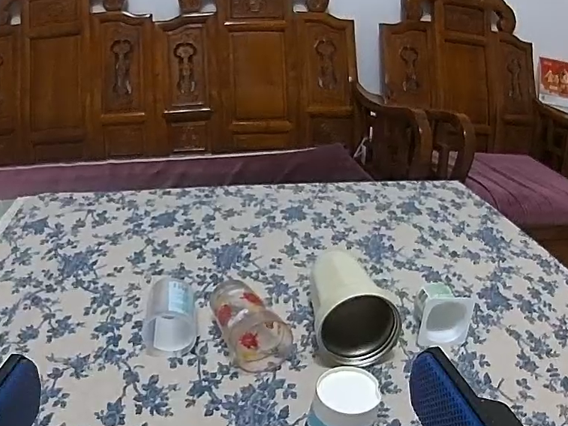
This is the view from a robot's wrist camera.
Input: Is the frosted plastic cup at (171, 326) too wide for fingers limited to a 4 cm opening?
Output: Yes.
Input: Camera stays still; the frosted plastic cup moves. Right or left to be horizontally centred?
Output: Right.
